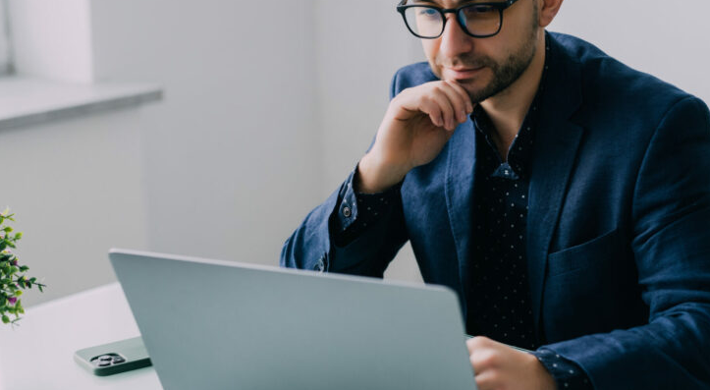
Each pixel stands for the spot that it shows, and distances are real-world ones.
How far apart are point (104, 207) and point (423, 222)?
4.46ft

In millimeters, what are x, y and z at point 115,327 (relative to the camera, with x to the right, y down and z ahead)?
(-329, 182, 1512)

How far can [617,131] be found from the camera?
58.5 inches

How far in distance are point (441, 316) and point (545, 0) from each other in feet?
2.46

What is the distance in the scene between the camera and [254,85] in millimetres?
3266

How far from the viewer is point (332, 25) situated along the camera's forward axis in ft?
11.1

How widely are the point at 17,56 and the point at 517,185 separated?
1.83 metres

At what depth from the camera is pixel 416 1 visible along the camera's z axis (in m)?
1.49

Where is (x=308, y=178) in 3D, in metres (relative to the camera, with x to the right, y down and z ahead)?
(-0.15, -0.05, 3.51)

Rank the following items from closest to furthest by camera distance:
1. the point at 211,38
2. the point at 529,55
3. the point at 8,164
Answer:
the point at 529,55 → the point at 8,164 → the point at 211,38

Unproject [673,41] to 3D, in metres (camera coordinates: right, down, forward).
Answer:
(0.87, -0.42, 2.93)

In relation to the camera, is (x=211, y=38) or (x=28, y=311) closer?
(x=28, y=311)

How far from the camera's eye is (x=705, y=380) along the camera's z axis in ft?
4.07

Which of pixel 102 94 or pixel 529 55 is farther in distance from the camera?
pixel 102 94

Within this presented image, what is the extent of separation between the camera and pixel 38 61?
115 inches

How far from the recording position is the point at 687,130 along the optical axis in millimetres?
1451

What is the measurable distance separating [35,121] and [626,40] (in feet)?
5.21

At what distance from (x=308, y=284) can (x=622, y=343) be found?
419 mm

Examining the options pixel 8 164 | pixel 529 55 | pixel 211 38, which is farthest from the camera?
pixel 211 38

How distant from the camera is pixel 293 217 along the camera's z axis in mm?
3482

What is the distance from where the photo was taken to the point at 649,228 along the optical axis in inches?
55.4

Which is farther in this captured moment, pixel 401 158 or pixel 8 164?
pixel 8 164

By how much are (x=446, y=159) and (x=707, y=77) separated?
59.6 inches
